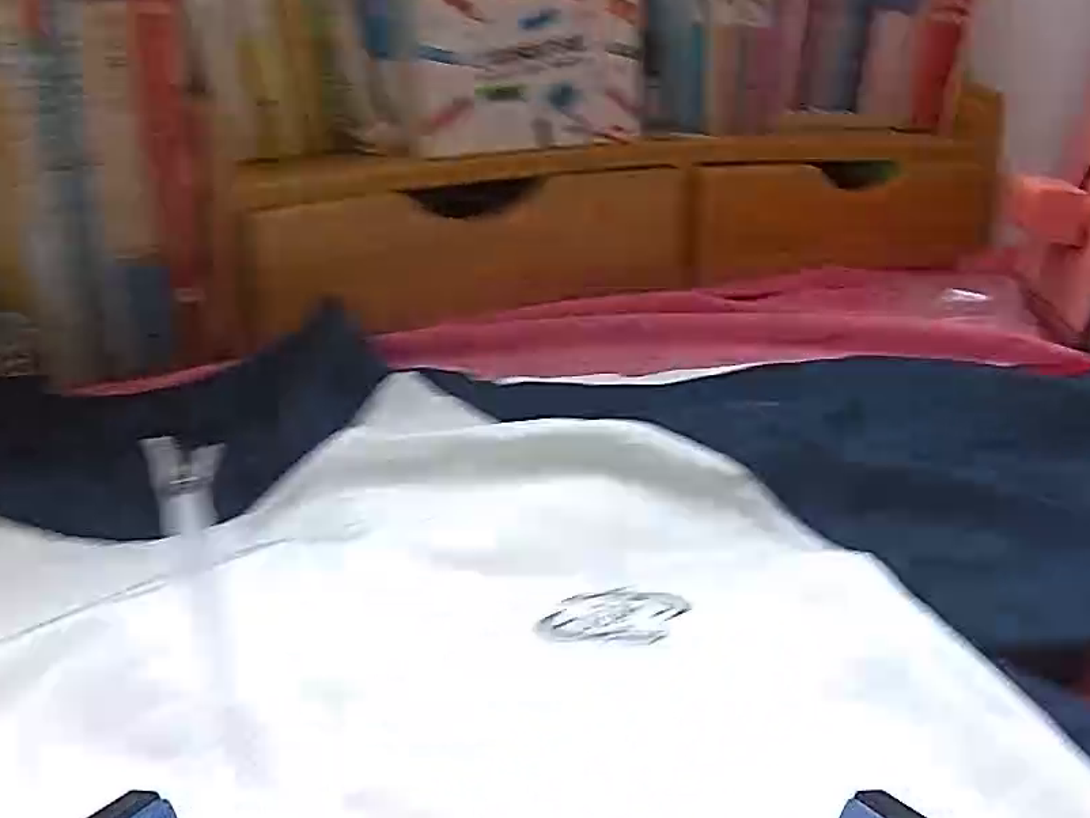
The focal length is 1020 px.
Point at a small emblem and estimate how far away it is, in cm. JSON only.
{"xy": [609, 616], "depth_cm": 28.1}
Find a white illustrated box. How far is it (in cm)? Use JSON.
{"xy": [525, 52], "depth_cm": 45.3}
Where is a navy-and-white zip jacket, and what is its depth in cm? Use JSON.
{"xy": [411, 659], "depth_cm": 26.2}
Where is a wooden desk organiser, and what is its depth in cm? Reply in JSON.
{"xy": [613, 222], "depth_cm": 50.8}
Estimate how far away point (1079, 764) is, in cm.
22.2
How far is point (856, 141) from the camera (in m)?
0.550
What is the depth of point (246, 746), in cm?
23.8
